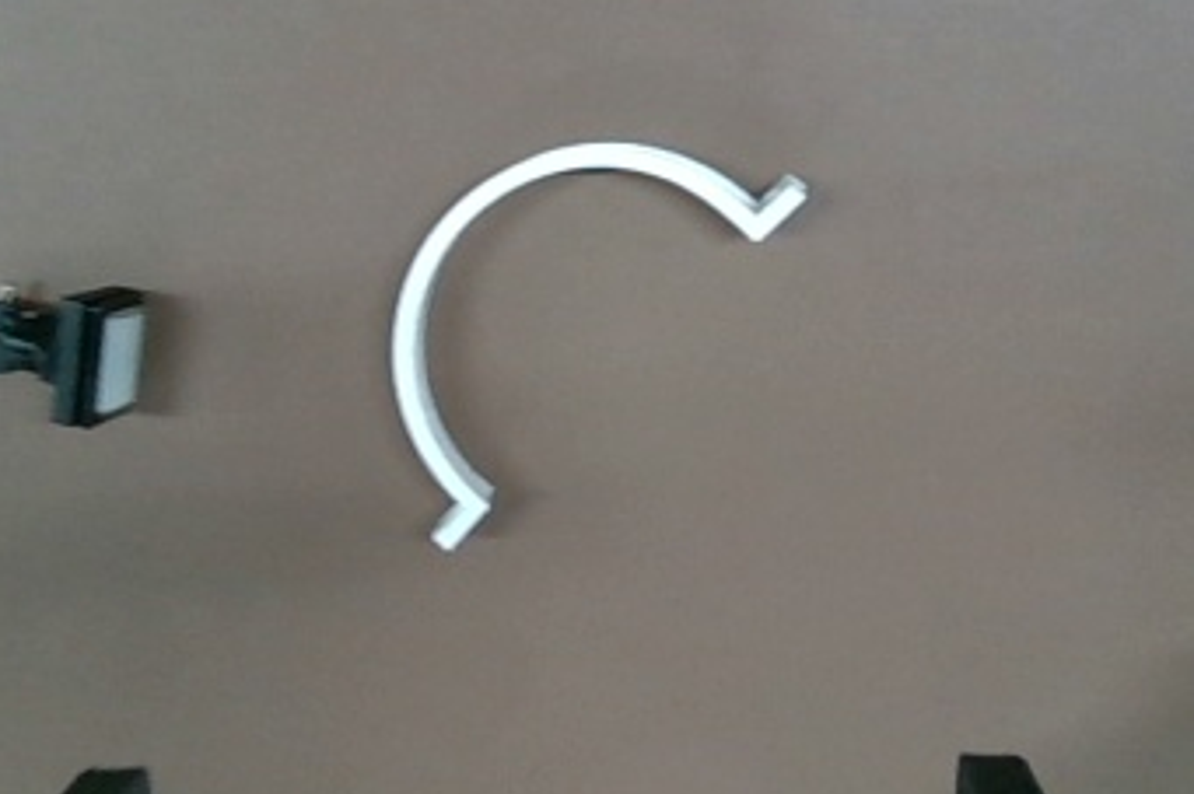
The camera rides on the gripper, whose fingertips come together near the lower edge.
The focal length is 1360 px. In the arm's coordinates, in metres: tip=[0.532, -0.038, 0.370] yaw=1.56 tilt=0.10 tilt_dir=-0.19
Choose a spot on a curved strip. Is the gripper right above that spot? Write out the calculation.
Curved strip: pixel (758, 218)
Where the gripper would land: (638, 259)
Error right in the picture: about 0.046 m
Error up in the picture: about 0.018 m
Picture right, in the arm's axes = (cos(yaw), sin(yaw)) = (cos(1.56), sin(1.56)) = (0.011, 1.000)
Picture up, in the arm's axes = (-sin(yaw), cos(yaw)) = (-1.000, 0.011)
Move = error right * picture right + error up * picture up = 0.046 * (0.011, 1.000) + 0.018 * (-1.000, 0.011) = (-0.017, 0.046) m
New position = tip + move = (0.532, -0.038) + (-0.017, 0.046) = (0.515, 0.008) m
Distance to move = sqrt((-0.017)^2 + 0.046^2) = 0.049 m
Lined up (within 0.02 m)? 0.049 >= 0.02, so no
